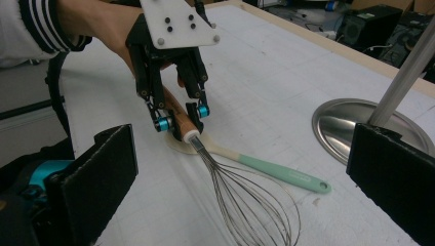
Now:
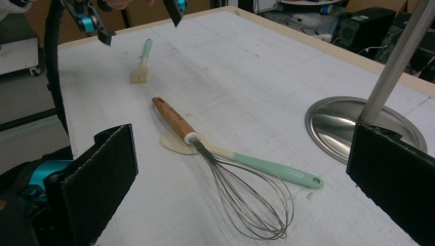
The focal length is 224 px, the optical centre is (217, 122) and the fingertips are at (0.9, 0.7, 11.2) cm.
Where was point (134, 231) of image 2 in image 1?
[137, 232]
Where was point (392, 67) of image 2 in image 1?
[407, 71]
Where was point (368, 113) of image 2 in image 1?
[378, 117]
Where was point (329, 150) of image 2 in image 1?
[337, 154]
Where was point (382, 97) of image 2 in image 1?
[394, 102]
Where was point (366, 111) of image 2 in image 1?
[376, 115]
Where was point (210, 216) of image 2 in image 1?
[215, 220]
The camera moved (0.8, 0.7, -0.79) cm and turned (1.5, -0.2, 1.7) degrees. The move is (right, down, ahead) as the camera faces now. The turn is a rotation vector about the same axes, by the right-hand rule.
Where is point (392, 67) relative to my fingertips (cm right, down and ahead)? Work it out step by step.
Same point in image 1: (407, 71)
Lens distortion: small
Without the rotation = (407, 71) rotated by (-1.5, 0.2, -1.7) degrees = (406, 71)
Parallax in x = 406 - 392 = 14 px
Pixels from centre = 406 - 217 = 189 px
Depth = (focal length * move right - pixels from centre * move ahead) / parallax = (224 * 0.8 - 189 * (-0.79)) / 14 = (179.2 - (-149.31)) / 14 = 328.51 / 14 = 23.5 cm
Right of the camera: about 18.6 cm
Down from the camera: about -5.9 cm
From the fingertips = (right, down, depth) - fingertips = (18.6, -5.9, 23.5) - (0.9, 0.7, 11.2) = (17.7, -6.6, 12.3) cm
Between the fingers? no
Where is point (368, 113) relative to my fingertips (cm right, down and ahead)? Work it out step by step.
Same point in image 1: (378, 117)
Lens distortion: small
Without the rotation = (378, 117) rotated by (-1.5, 0.2, -1.7) degrees = (379, 118)
Parallax in x = 379 - 368 = 11 px
Pixels from centre = 379 - 217 = 162 px
Depth = (focal length * move right - pixels from centre * move ahead) / parallax = (224 * 0.8 - 162 * (-0.79)) / 11 = (179.2 - (-127.98)) / 11 = 307.18 / 11 = 27.9 cm
Right of the camera: about 19.1 cm
Down from the camera: about -1.2 cm
From the fingertips = (right, down, depth) - fingertips = (19.1, -1.2, 27.9) - (0.9, 0.7, 11.2) = (18.2, -1.9, 16.7) cm
Between the fingers? no
